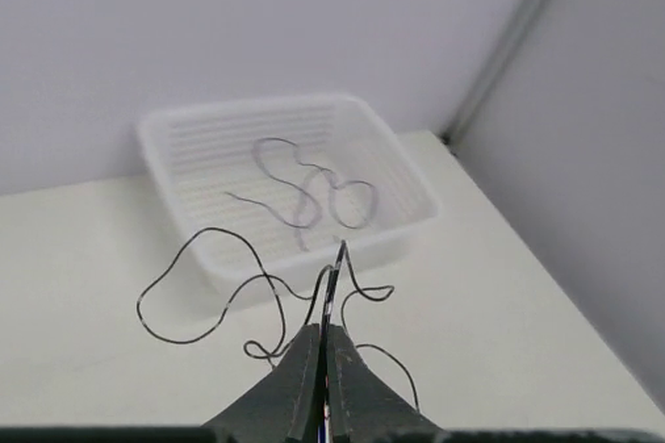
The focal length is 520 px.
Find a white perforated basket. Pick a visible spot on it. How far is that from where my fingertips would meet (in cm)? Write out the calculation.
Where the fingertips would meet: pixel (323, 337), depth ≈ 14.9 cm
White perforated basket: pixel (196, 147), depth ≈ 70.2 cm
Ahead = object depth - fingertip depth = 70.2 - 14.9 = 55.3 cm
Right of the fingertips ≈ -17.9 cm
Down from the fingertips ≈ -19.4 cm
Distance = sqrt(ahead^2 + right^2 + down^2) = sqrt(55.3^2 + (-17.9)^2 + (-19.4)^2) = 61.3 cm
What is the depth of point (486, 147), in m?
0.97
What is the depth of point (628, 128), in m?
0.76
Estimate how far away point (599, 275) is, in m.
0.84
